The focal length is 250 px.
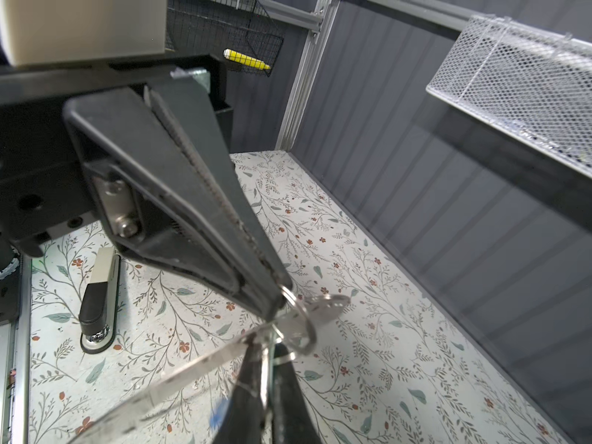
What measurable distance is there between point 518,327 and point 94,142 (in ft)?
2.361

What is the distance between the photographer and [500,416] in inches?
18.99

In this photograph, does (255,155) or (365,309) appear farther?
(255,155)

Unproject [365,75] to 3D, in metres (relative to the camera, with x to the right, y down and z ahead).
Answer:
(0.180, -0.365, 0.676)

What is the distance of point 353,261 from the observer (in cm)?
62.8

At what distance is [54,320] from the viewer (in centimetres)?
32.7

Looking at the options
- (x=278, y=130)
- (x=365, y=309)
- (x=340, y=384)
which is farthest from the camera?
(x=278, y=130)

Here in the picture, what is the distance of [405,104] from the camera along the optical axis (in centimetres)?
61.9

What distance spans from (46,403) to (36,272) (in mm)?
194

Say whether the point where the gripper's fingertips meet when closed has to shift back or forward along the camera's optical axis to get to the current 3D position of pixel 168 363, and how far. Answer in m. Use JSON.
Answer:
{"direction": "forward", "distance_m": 0.252}

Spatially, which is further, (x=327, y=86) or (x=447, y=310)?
(x=327, y=86)

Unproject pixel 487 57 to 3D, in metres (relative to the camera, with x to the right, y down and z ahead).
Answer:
(0.290, -0.236, 0.413)

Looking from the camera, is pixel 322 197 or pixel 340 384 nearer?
pixel 340 384

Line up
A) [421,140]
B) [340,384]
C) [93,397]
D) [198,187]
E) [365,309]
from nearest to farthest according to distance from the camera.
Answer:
[198,187] → [93,397] → [340,384] → [365,309] → [421,140]

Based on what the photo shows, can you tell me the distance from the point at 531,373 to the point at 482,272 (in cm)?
19.1

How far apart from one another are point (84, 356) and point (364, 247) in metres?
0.599

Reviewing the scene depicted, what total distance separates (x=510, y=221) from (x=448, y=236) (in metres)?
0.110

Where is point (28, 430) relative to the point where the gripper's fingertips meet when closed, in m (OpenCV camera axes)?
(-0.289, 0.173, 0.158)

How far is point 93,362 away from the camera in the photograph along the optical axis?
314mm

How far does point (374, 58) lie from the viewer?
650 millimetres

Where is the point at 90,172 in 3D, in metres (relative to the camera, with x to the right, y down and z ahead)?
(-0.067, -0.015, 0.074)

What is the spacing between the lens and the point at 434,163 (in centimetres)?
60.0

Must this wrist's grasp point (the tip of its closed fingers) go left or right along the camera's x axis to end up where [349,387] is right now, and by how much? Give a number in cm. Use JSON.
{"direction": "right", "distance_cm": 9.6}

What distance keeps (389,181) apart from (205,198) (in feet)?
2.230

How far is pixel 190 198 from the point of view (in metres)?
0.070

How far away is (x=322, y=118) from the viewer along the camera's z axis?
0.818 meters

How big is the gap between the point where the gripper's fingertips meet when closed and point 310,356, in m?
0.374
